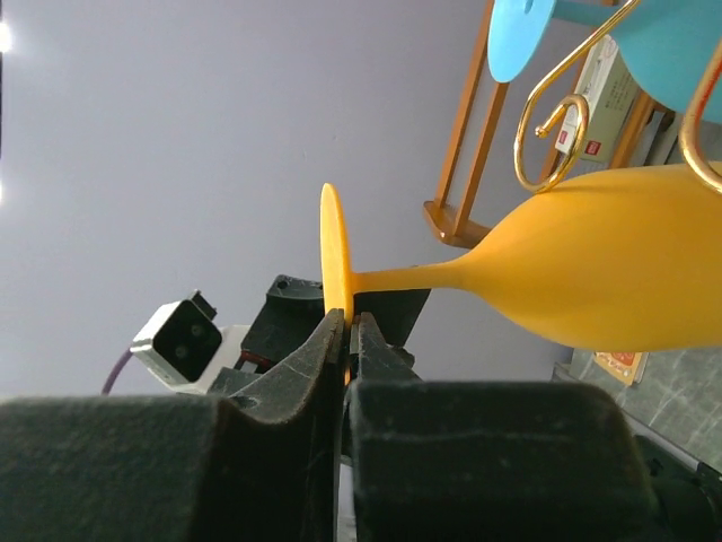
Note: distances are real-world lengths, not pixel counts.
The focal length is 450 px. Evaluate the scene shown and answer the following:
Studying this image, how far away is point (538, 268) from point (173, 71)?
2.060 feet

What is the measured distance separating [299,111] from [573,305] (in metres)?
0.559

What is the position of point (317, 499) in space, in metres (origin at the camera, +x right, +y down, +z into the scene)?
(-0.008, 0.035, 0.066)

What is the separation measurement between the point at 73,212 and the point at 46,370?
9.75 inches

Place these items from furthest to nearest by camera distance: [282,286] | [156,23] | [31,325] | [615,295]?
[31,325]
[156,23]
[282,286]
[615,295]

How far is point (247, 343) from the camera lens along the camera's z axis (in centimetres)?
27.5

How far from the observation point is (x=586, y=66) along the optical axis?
0.428m

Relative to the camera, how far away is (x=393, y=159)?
65.8 centimetres

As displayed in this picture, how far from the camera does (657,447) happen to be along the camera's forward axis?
499 mm

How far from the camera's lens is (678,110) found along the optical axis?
25.0cm

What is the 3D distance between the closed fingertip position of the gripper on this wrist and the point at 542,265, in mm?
70

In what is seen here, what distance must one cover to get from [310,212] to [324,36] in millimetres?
249

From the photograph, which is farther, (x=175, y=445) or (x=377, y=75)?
(x=377, y=75)

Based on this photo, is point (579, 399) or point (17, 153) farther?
point (17, 153)

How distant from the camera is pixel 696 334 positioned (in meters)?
0.155

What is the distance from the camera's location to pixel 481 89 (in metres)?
0.438

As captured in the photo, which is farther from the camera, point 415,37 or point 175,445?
point 415,37

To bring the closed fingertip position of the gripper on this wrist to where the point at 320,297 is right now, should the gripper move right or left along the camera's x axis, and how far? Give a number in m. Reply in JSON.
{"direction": "left", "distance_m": 0.028}

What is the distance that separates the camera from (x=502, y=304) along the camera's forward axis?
17.4cm

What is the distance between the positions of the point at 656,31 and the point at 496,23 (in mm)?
78

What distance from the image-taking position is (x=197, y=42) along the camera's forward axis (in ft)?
2.005

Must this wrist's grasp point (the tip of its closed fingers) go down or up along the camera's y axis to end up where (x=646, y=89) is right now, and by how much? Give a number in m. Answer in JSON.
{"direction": "up", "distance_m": 0.118}

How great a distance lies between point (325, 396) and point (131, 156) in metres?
0.670

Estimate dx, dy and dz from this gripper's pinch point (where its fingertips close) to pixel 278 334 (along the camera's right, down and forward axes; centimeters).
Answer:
(-5.5, 2.5, 13.1)

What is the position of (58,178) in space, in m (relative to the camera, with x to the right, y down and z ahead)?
(-0.448, -0.128, 0.631)

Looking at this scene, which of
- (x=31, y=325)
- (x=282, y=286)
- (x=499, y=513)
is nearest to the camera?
(x=499, y=513)

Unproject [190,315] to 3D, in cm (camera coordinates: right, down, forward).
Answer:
(-11.4, 3.0, 28.1)
